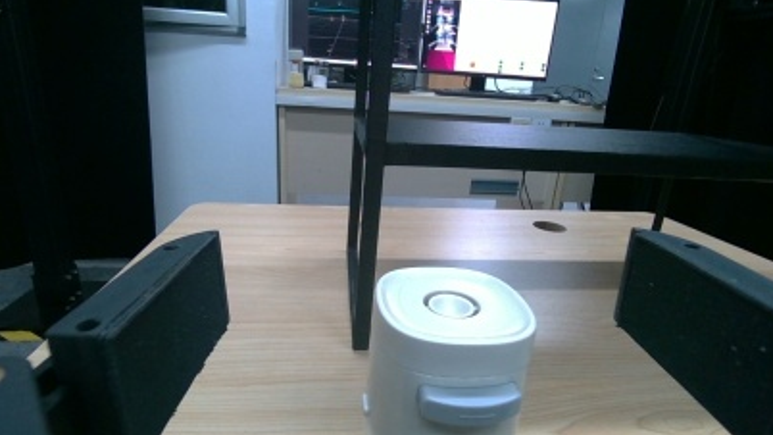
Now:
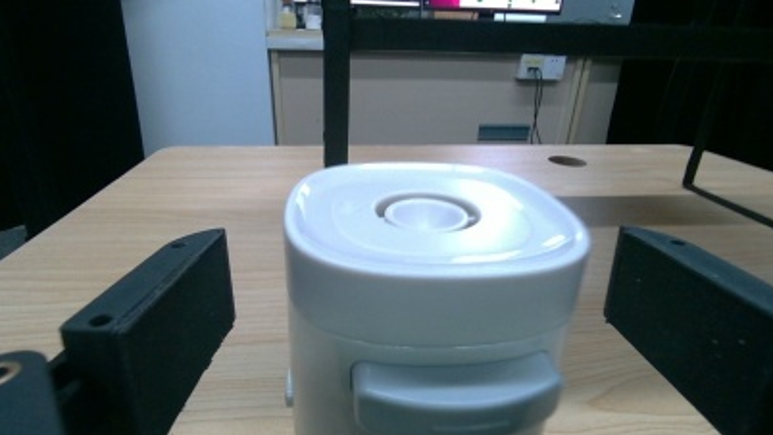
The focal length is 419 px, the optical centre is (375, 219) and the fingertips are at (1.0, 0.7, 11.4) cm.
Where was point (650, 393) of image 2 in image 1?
[603, 426]
